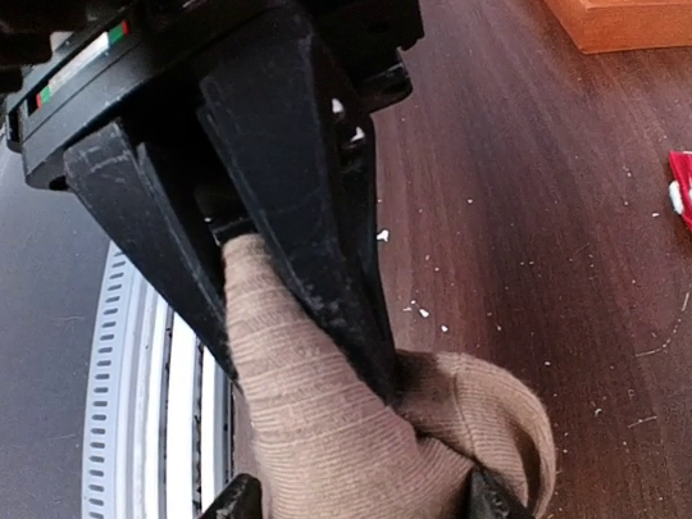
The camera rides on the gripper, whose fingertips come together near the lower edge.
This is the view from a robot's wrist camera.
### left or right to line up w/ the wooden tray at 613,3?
right

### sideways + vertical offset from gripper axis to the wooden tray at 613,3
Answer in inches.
right by 7.9 in / up by 6.7 in

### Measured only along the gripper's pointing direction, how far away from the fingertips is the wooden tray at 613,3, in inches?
10.1 in

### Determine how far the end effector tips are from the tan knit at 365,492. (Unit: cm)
2.9 cm

